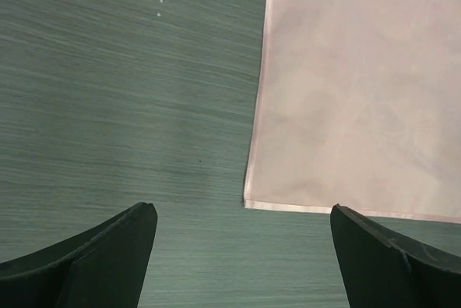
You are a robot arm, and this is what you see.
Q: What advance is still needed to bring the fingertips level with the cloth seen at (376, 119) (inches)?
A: 8.9 inches.
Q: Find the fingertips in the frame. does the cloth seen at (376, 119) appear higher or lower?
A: Higher.
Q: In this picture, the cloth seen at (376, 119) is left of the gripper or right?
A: Right.
